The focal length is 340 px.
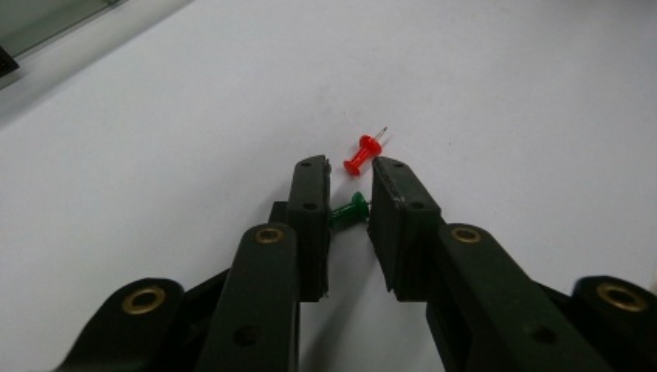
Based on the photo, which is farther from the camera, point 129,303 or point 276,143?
point 276,143

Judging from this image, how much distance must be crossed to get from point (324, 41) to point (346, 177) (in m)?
0.068

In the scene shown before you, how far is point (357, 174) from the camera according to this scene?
11.8 centimetres

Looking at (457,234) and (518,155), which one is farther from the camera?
(518,155)

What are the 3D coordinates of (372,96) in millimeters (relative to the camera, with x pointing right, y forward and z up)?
(18, 138, 37)

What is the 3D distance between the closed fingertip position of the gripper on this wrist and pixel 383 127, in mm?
34

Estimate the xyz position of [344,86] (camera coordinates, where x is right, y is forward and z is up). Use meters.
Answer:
(0.007, 0.139, 0.041)

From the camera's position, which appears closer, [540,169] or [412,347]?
[412,347]

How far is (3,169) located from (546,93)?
210 mm

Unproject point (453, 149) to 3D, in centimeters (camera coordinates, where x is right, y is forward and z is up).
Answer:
(4.8, 13.0, 1.4)

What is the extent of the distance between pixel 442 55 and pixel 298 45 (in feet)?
0.214

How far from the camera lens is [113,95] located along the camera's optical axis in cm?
12.6

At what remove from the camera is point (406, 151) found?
5.03 inches

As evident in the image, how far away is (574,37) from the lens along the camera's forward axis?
0.167m

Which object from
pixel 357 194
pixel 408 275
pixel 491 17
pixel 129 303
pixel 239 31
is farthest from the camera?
pixel 491 17

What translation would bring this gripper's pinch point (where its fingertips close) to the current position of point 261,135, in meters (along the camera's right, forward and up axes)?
(-0.030, 0.017, 0.014)

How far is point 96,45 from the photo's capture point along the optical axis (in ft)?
0.447

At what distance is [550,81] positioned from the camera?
0.498 feet

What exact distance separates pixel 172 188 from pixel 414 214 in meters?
0.081

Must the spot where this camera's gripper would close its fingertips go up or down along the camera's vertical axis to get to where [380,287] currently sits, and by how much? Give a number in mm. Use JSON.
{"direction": "down", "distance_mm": 36}

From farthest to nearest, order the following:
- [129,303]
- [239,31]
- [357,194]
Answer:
[239,31], [357,194], [129,303]

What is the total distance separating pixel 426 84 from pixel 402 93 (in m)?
0.013

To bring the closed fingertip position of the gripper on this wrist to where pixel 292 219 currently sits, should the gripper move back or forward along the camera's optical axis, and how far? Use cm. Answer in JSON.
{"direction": "back", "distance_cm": 3.2}

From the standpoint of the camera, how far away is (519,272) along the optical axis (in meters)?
0.061

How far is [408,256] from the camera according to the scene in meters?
0.077

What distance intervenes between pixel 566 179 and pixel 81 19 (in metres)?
0.206

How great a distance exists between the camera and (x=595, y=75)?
157 millimetres
